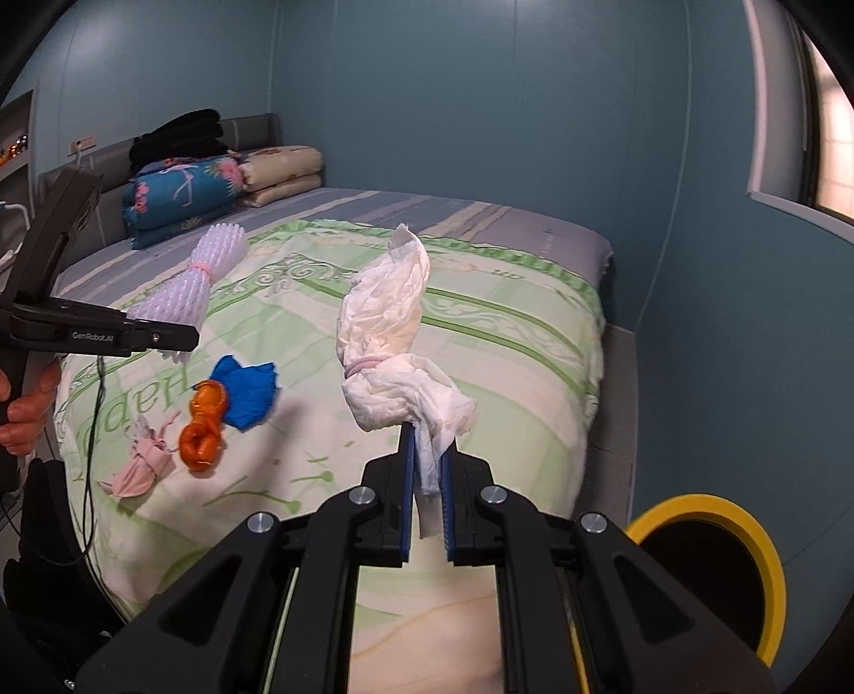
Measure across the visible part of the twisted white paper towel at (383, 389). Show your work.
True span ~ 4.0 cm
Endpoints: (347, 402), (442, 371)
Span in pixels = sqrt((442 - 347)**2 + (402 - 371)**2) = 100 px
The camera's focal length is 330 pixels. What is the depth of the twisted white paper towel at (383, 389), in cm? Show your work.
Depth = focal length * true span / span in pixels = 330 * 4.0 / 100 = 13.2 cm
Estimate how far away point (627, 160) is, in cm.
109.3
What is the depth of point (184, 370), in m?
0.39
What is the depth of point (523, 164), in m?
1.36
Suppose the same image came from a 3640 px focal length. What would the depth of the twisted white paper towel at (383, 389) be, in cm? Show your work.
Depth = focal length * true span / span in pixels = 3640 * 4.0 / 100 = 145.6 cm
